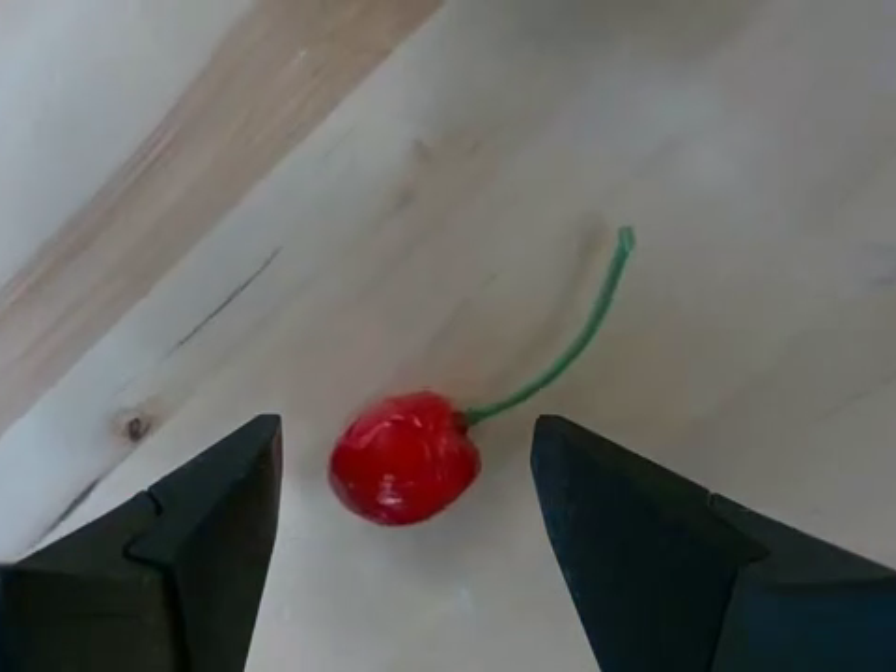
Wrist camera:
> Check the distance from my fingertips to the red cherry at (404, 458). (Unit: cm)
1.3 centimetres
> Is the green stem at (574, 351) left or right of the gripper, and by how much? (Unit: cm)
right by 2.9 centimetres
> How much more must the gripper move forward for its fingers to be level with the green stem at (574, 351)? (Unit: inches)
0.4 inches
